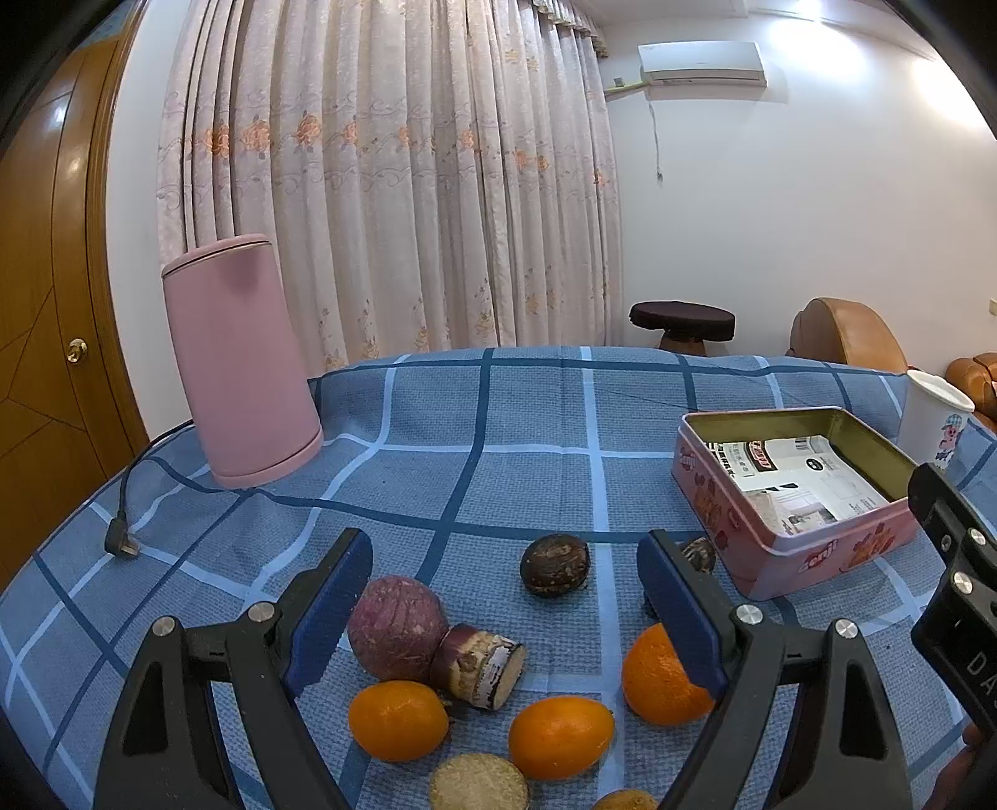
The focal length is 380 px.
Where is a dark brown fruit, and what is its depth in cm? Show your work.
Pixel: (555, 564)
Edge pixels: (519, 572), (589, 558)
Size in the image = √((589 − 519)² + (572 − 558)²) = 71 px
Real size ≈ 3.7 cm
Distance from the camera = focal length × real size ÷ size in the image = 380 × 3.7 ÷ 71 = 19.8 cm
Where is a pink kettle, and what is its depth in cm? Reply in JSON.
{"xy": [240, 364], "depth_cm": 27.6}
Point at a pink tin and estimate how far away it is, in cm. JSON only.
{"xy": [766, 564], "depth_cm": 15.5}
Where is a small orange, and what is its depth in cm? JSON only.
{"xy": [559, 738], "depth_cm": 10.0}
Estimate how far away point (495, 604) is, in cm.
19.0
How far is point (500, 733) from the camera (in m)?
0.123
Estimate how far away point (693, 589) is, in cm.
7.7
